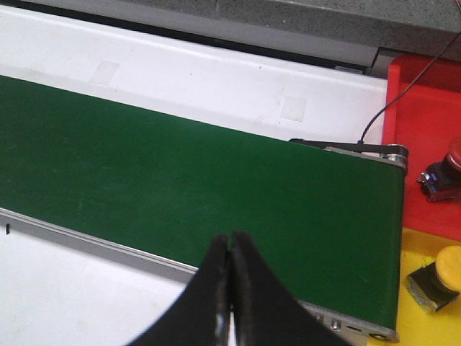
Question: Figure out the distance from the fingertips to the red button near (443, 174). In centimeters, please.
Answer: 32.8 cm

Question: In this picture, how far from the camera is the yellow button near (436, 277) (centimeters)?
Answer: 29.8 cm

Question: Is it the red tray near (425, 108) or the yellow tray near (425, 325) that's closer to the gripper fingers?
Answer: the yellow tray

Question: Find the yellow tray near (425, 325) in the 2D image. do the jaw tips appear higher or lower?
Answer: higher

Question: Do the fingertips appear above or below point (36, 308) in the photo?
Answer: above

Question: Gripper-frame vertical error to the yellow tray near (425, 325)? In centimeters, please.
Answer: down: 18.3 cm

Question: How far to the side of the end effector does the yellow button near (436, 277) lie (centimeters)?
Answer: right: 17.1 cm

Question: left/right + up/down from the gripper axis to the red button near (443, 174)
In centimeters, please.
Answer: right: 21.8 cm, then down: 6.5 cm

